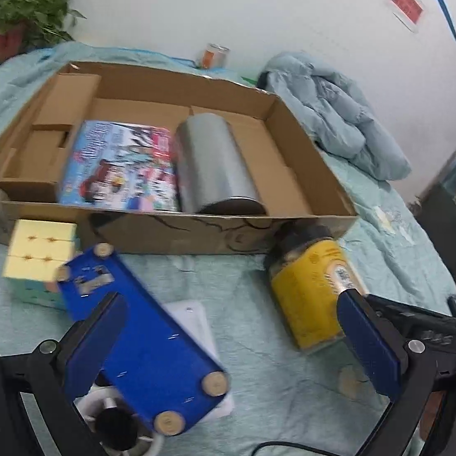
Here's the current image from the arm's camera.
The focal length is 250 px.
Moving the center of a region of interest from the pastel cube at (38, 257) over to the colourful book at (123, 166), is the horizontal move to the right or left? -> right
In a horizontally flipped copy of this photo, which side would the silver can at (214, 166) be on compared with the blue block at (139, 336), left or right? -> left
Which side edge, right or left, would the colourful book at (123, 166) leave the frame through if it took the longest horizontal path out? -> right
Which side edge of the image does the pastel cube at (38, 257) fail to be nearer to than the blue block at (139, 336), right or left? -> right
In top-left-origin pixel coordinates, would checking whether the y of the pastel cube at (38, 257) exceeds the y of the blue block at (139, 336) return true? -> no
